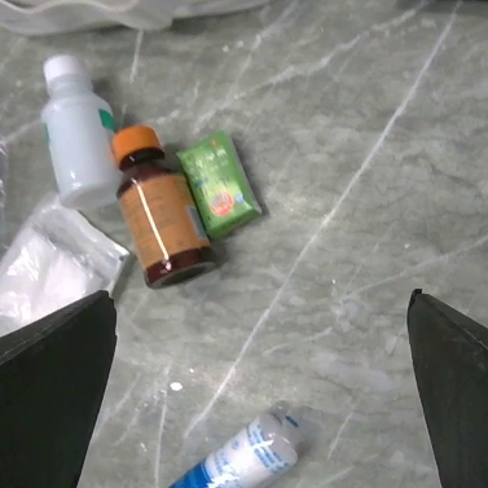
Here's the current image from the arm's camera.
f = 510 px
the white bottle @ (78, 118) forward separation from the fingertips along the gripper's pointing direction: 18.5 centimeters
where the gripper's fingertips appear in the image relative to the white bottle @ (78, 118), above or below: below
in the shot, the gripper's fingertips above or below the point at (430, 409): above
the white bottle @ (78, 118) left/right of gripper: left
